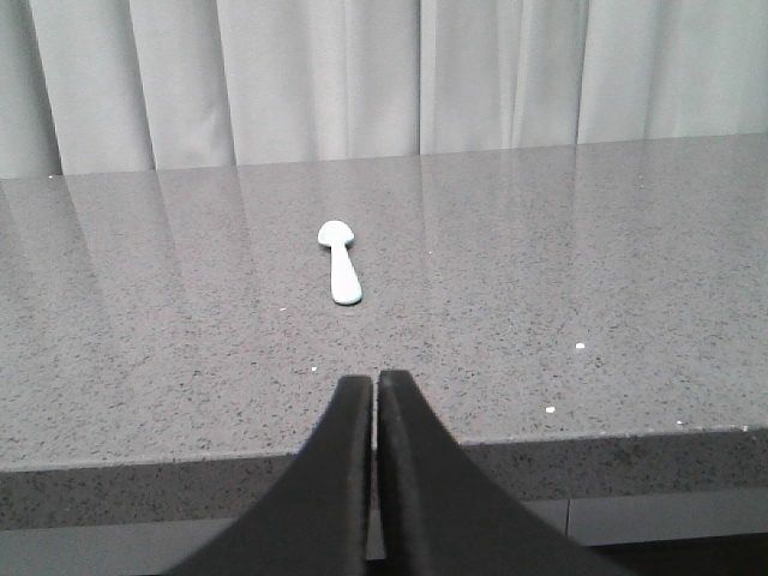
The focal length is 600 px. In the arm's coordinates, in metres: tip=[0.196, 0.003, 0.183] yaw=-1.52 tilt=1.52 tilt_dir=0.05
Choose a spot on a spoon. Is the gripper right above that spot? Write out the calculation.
Spoon: pixel (334, 234)
Spot straight below the gripper: below the image
Error right in the image ≈ -0.030 m
Error up in the image ≈ 0.401 m
Image right, in the arm's axes = (cos(yaw), sin(yaw)) = (cos(-1.52), sin(-1.52)) = (0.051, -0.999)
Image up, in the arm's axes = (-sin(yaw), cos(yaw)) = (0.999, 0.051)
Move = error right × image right + error up × image up = -0.030 × (0.051, -0.999) + 0.401 × (0.999, 0.051) = (0.399, 0.050) m
Target = tip + move = (0.196, 0.003) + (0.399, 0.050) = (0.595, 0.053) m
Length of the move = √(0.399² + 0.050²) = 0.402 m
Lined up (within 0.02 m)? 0.402 ≥ 0.02, so no
